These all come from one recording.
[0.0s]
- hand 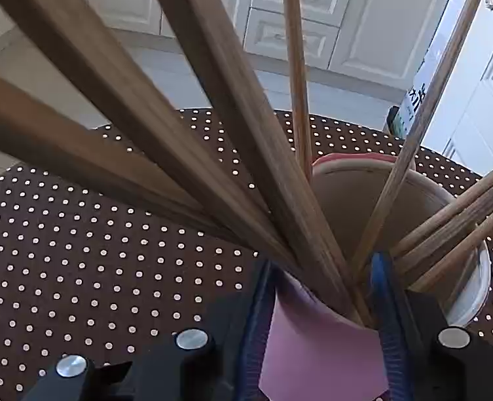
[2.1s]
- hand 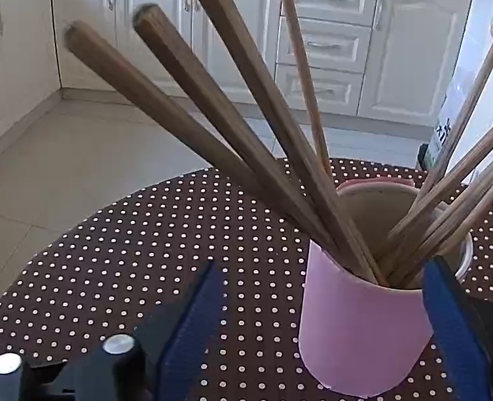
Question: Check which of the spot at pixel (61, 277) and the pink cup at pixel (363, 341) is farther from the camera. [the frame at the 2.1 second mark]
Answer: The spot at pixel (61, 277)

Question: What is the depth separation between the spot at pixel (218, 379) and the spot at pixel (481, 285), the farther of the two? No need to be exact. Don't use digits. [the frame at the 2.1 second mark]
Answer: Five centimetres

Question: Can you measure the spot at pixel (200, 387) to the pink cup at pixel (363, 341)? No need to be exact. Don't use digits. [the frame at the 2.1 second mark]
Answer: Eleven centimetres

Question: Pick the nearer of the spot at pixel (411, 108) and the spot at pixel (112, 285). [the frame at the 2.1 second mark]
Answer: The spot at pixel (112, 285)

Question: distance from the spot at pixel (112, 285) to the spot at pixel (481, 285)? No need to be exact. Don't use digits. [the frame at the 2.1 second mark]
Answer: Twenty-nine centimetres

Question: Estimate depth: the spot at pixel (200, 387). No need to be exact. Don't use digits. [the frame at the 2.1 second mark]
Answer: Twenty-three centimetres

